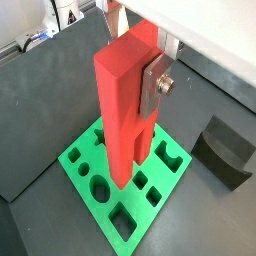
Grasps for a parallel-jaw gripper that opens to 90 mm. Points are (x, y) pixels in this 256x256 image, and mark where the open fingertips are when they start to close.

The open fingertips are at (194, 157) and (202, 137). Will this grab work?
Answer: No

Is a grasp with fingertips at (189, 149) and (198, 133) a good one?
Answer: No

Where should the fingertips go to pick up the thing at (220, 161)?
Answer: [[204, 166], [211, 145]]

